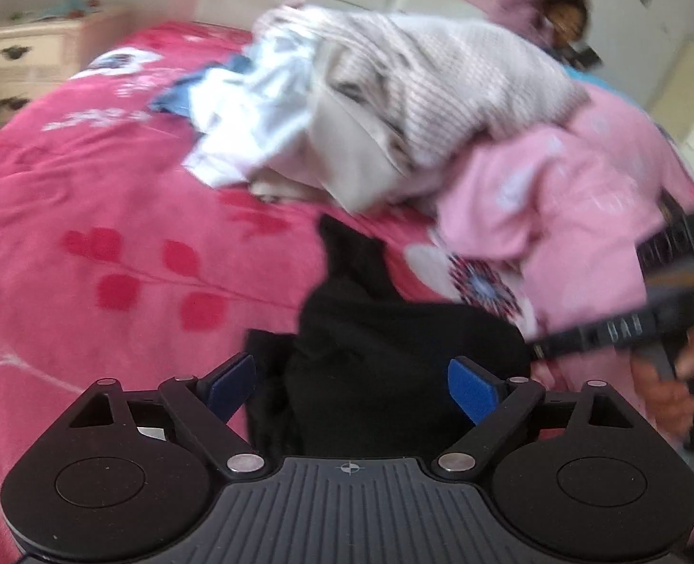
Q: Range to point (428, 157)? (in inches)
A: Around 16.9in
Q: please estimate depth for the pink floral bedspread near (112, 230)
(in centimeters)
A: Around 31.4cm
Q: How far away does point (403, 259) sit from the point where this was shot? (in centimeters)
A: Around 45.4cm
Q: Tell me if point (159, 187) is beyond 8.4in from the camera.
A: Yes
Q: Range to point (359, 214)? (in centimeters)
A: Around 48.3cm
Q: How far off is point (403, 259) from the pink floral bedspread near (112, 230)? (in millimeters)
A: Around 349mm
